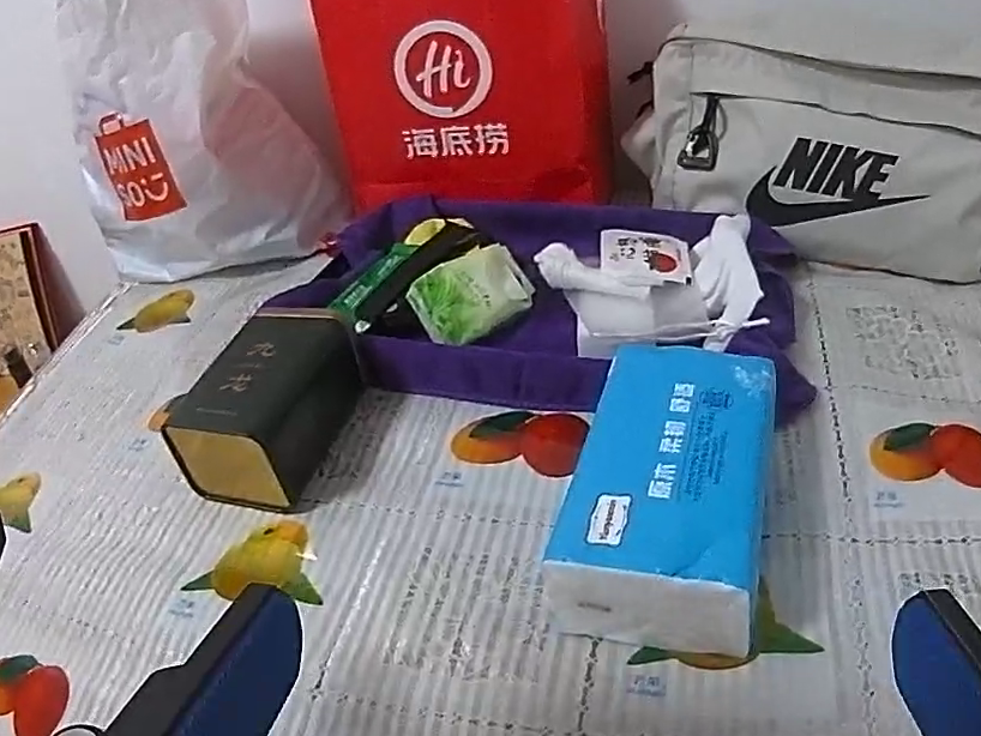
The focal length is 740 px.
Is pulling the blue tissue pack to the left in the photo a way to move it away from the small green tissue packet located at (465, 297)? no
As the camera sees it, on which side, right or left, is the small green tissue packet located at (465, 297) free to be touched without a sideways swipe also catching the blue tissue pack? left
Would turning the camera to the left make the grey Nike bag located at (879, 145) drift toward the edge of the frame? yes
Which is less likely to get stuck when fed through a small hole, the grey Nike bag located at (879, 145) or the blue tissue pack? the blue tissue pack
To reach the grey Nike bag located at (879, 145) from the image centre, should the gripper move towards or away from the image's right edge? towards
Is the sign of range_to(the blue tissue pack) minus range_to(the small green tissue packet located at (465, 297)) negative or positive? negative
